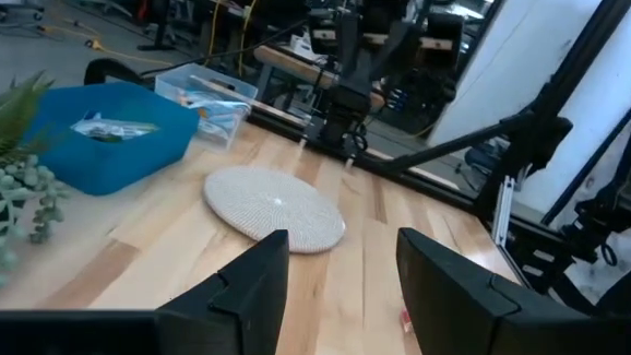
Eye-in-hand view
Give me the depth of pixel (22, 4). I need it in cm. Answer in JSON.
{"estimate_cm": 315.4}
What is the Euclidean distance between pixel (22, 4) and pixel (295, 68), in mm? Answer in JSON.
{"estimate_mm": 2816}
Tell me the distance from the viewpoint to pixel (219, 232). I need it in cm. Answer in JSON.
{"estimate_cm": 39.5}
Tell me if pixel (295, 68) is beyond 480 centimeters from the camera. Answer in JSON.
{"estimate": false}
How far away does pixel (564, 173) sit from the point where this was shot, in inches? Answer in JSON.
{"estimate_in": 126.6}
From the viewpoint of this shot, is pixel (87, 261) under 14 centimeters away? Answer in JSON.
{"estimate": false}
